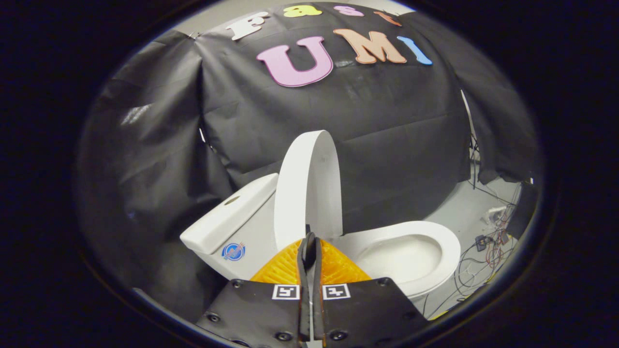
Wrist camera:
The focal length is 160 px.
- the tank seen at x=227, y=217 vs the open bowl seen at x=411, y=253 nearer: tank
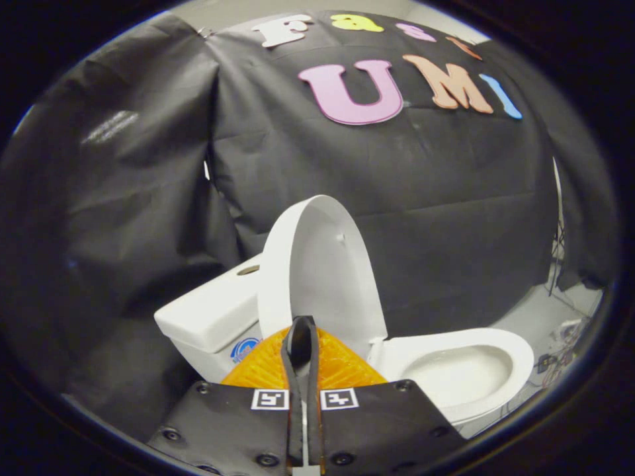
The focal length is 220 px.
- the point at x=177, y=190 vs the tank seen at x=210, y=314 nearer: tank seen at x=210, y=314
